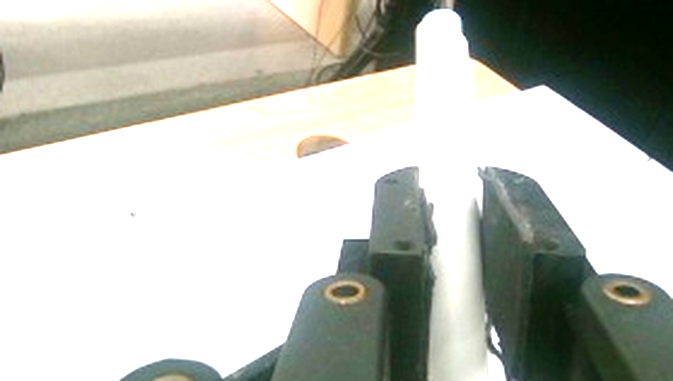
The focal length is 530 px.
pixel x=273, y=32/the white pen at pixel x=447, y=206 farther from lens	Pixel x=273, y=32.
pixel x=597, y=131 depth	0.455 meters.
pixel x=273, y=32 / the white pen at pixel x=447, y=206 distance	2.008 meters.
